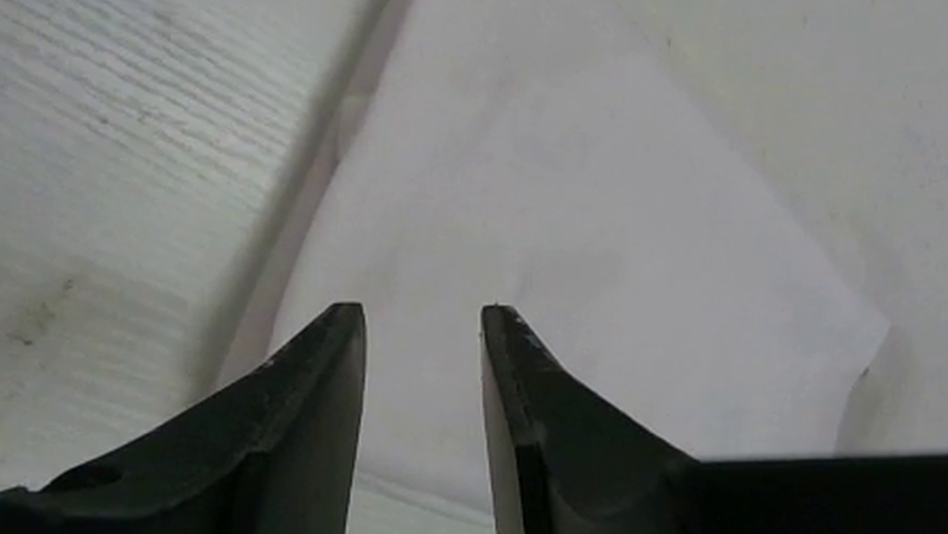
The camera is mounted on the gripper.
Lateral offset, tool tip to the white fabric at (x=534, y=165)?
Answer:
right: 0.032 meters
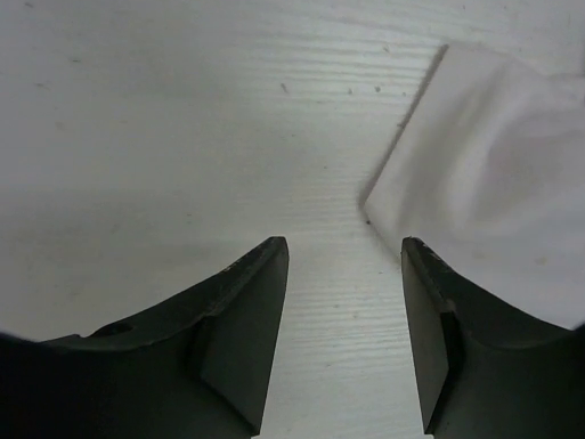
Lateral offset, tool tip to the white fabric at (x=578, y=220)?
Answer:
right: 0.131 meters
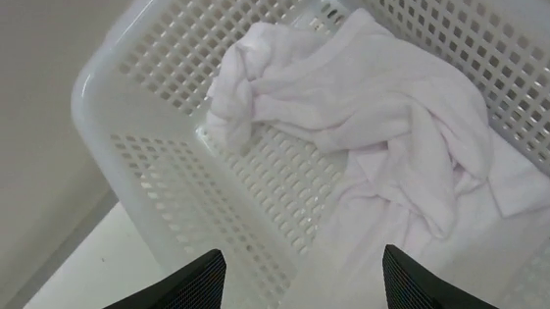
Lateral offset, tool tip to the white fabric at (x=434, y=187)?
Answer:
right: 0.095 meters
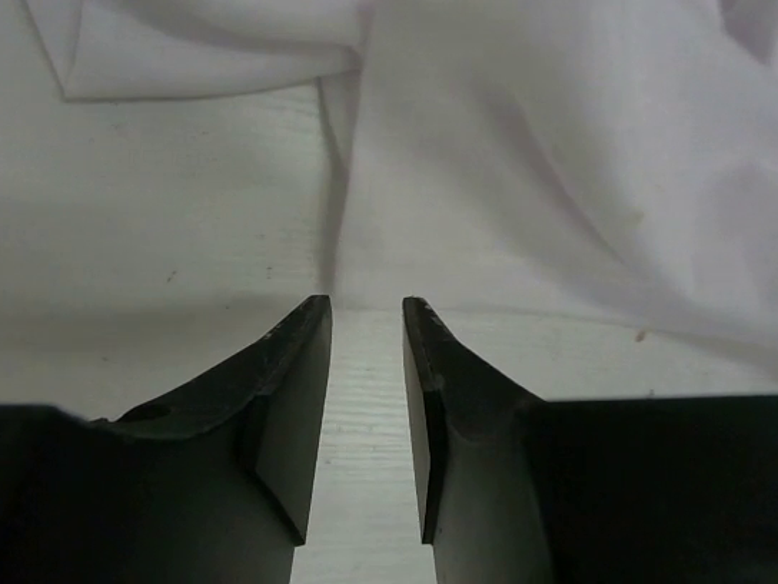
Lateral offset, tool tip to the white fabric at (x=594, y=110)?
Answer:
right: 0.066 meters
